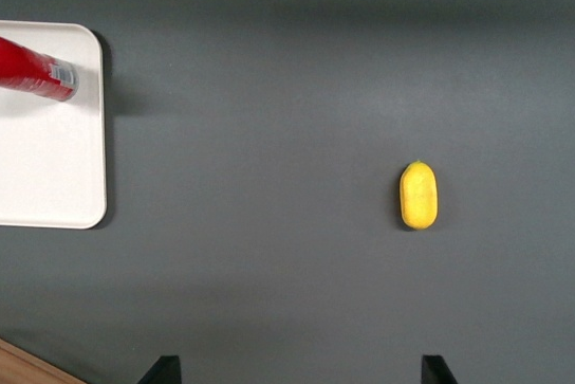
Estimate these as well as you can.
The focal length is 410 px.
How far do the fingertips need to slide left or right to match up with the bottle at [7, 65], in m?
left by 0.30 meters
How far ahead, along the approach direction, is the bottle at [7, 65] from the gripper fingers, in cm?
27 centimeters
